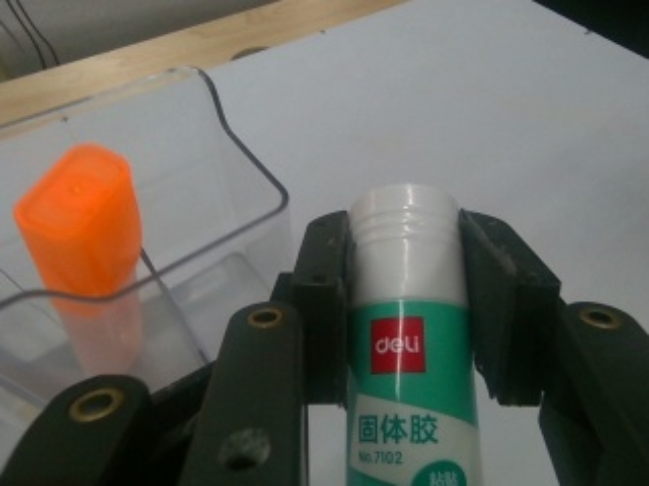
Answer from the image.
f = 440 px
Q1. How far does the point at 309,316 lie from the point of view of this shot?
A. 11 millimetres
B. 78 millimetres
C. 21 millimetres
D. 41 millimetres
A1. B

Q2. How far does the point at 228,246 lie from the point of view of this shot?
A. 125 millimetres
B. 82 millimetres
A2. A

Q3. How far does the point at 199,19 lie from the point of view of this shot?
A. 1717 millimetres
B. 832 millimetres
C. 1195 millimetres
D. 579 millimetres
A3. A

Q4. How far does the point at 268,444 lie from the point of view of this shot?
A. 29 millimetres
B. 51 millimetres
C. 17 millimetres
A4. B

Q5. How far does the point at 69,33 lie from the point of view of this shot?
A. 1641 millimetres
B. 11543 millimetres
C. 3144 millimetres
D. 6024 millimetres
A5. A

